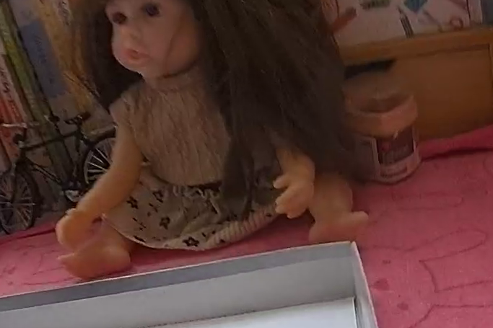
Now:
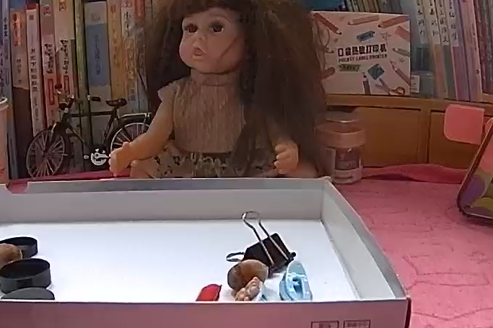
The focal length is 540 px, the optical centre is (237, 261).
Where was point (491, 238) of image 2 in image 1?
out of view
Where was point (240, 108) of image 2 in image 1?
[217, 117]
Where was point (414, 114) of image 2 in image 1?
[482, 53]
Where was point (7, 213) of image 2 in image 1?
out of view
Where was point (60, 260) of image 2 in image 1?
out of view
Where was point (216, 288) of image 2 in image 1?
out of view
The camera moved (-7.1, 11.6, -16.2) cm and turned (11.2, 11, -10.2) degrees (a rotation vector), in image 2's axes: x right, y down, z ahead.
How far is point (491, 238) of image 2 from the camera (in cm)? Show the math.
Match in image 1: out of view, so can't triangulate
Estimated depth ~ 41.1 cm
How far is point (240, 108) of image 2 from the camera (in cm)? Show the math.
Match in image 1: (217, 117)
Lens distortion: too large to triangulate
Estimated depth ~ 51.2 cm
